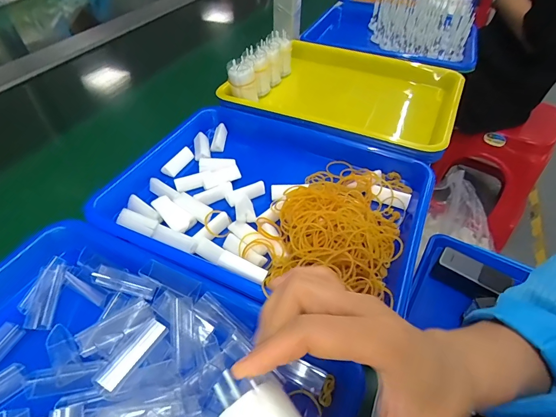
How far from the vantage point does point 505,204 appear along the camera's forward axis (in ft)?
3.790

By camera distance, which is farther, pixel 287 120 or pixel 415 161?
pixel 287 120

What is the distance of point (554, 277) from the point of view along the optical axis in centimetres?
27.9

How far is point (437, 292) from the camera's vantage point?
66.0 cm

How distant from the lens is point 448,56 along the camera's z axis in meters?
0.645

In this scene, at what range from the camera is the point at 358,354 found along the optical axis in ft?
0.531

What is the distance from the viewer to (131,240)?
32.2 centimetres

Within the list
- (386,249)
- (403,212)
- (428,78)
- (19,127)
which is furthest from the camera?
(19,127)

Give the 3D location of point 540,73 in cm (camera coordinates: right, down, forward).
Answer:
(80.5, -41.5, 101.6)

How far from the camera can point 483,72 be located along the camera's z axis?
100.7 centimetres

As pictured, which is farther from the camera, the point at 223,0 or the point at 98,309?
the point at 223,0

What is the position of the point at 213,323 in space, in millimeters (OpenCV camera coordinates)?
(-53, 95, 273)

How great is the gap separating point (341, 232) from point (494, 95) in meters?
1.097

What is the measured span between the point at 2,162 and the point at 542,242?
2.120 meters

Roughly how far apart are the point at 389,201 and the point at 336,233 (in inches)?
4.10

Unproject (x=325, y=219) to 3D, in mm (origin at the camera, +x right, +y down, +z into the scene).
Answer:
(46, 10, 320)

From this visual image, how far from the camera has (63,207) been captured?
1359 mm

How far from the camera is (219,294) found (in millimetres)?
284

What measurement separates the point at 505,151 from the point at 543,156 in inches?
3.92

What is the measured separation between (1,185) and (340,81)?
132.4 centimetres

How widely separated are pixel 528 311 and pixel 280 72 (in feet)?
1.545

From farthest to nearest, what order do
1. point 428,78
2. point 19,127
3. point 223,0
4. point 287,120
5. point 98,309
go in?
1. point 223,0
2. point 19,127
3. point 428,78
4. point 287,120
5. point 98,309

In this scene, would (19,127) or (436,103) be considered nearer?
(436,103)
